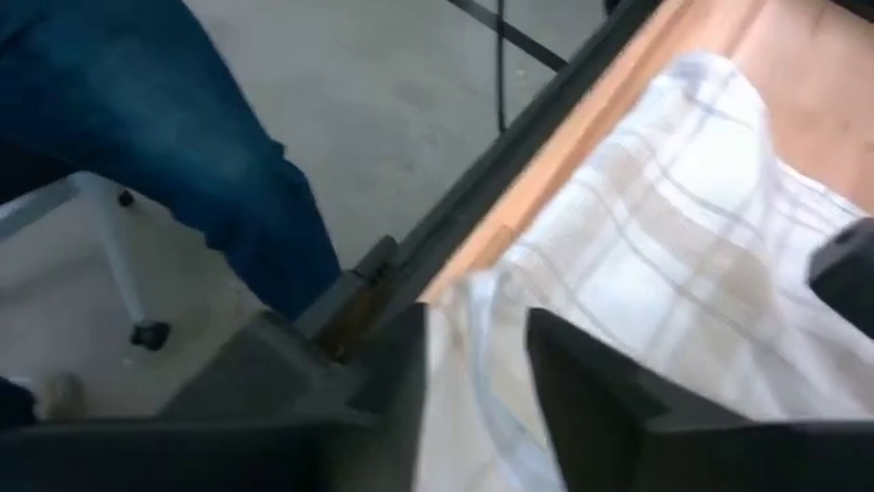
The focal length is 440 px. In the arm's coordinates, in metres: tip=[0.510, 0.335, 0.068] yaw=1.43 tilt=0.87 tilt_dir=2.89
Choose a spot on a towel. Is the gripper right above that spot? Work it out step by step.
Towel: at (464, 369)
Where the gripper would land: (445, 377)
Error right in the image ~ 0.008 m
Error up in the image ~ 0.003 m
Image right, in the arm's axes = (cos(yaw), sin(yaw)) = (cos(1.43), sin(1.43)) = (0.140, 0.990)
Image up, in the arm's axes = (-sin(yaw), cos(yaw)) = (-0.990, 0.140)
Move = error right * image right + error up * image up = 0.008 * (0.140, 0.990) + 0.003 * (-0.990, 0.140) = (-0.002, 0.008) m
Target = tip + move = (0.510, 0.335) + (-0.002, 0.008) = (0.508, 0.343) m
Distance to move = sqrt((-0.002)**2 + 0.008**2) = 0.008 m
Lined up (within 0.02 m)? 0.008 < 0.02, so yes
